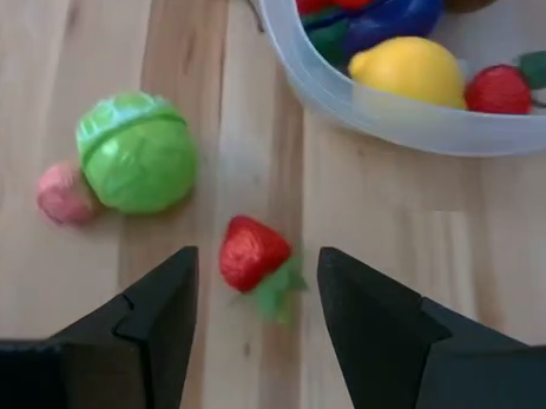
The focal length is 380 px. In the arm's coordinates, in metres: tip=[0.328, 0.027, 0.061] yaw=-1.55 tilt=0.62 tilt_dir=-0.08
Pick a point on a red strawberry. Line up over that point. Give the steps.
Red strawberry: at (252, 255)
Going straight down, the gripper lands at: (249, 278)
Offset right in the image ≈ 0.001 m
Offset up in the image ≈ 0.009 m
Image right, in the arm's axes = (cos(yaw), sin(yaw)) = (cos(-1.55), sin(-1.55)) = (0.021, -1.000)
Image up, in the arm's axes = (-sin(yaw), cos(yaw)) = (1.000, 0.021)
Move = offset right * image right + offset up * image up = 0.001 * (0.021, -1.000) + 0.009 * (1.000, 0.021) = (0.009, -0.001) m
Goal = tip + move = (0.328, 0.027) + (0.009, -0.001) = (0.337, 0.026) m
Distance to move = sqrt(0.009^2 + (-0.001)^2) = 0.009 m
Already lined up (within 0.02 m)? 0.009 < 0.02, so yes
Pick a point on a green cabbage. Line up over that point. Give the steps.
Green cabbage: at (137, 152)
Going straight down, the gripper lands at: (249, 278)
Offset right in the image ≈ -0.044 m
Offset up in the image ≈ 0.046 m
Image right, in the arm's axes = (cos(yaw), sin(yaw)) = (cos(-1.55), sin(-1.55)) = (0.021, -1.000)
Image up, in the arm's axes = (-sin(yaw), cos(yaw)) = (1.000, 0.021)
Move = offset right * image right + offset up * image up = -0.044 * (0.021, -1.000) + 0.046 * (1.000, 0.021) = (0.045, 0.045) m
Goal = tip + move = (0.328, 0.027) + (0.045, 0.045) = (0.373, 0.072) m
Distance to move = sqrt(0.045^2 + 0.045^2) = 0.064 m
Already lined up (within 0.02 m)? 0.064 >= 0.02, so no
